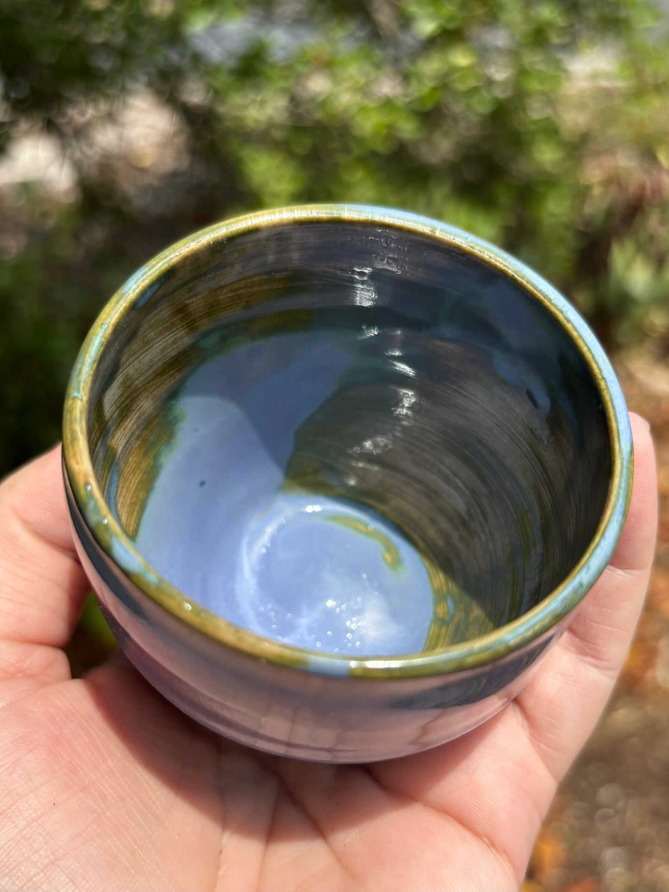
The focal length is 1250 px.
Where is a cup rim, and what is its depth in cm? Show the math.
Position in the image: (300, 655)
Edge pixels: (68, 405), (625, 508)
Span in pixels = sqrt((625 - 68)^2 + (508 - 405)^2) = 566 px
True span ≈ 8.5 cm
Distance from the camera = focal length * true span / span in pixels = 1250 * 8.5 / 566 = 18.8 cm
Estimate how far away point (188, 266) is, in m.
0.212
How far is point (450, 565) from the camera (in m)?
0.249
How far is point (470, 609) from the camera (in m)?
0.239
